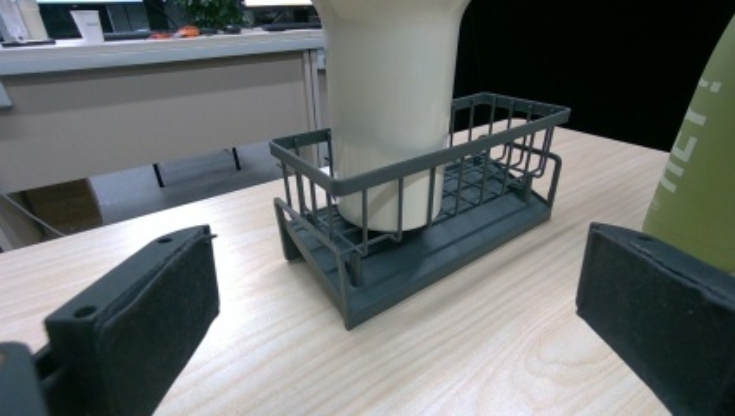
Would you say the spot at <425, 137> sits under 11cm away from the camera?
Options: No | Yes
No
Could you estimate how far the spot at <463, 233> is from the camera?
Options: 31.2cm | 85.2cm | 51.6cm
31.2cm
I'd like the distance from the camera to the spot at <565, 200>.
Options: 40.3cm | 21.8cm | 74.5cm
40.3cm
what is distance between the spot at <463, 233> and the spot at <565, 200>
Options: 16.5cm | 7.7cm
16.5cm
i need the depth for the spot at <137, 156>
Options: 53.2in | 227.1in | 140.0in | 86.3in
53.2in
